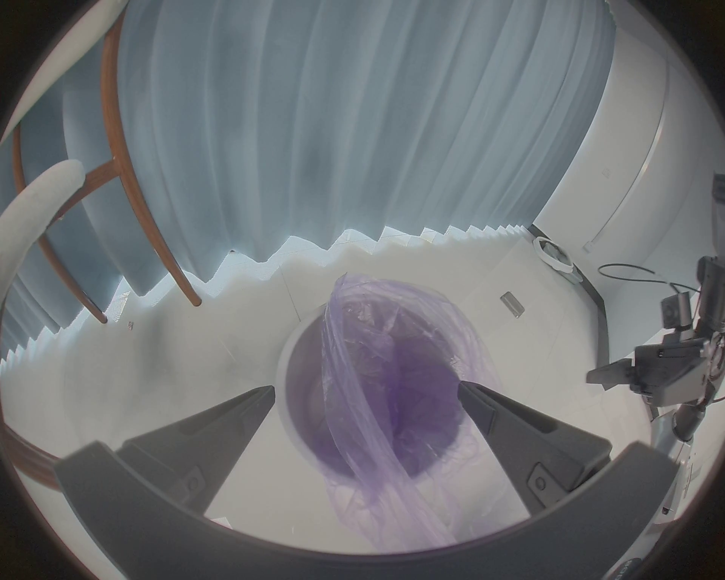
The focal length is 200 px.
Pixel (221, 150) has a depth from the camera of 12.0 in.
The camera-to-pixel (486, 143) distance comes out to 22.9 in.
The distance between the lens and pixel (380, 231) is 27.8 in.
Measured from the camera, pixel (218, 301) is 18.1 in away.
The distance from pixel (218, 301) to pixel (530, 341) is 42.4 in.
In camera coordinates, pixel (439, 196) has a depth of 28.4 in.
